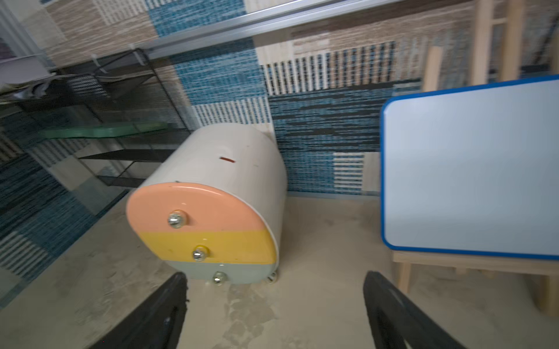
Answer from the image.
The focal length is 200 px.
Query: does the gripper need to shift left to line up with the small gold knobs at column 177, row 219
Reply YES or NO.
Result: YES
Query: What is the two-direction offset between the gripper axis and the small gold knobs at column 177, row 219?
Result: left by 5 in, down by 3 in
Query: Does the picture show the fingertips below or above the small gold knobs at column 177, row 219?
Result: below
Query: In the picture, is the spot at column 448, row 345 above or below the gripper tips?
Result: below
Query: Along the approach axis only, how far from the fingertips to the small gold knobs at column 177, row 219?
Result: 6 in
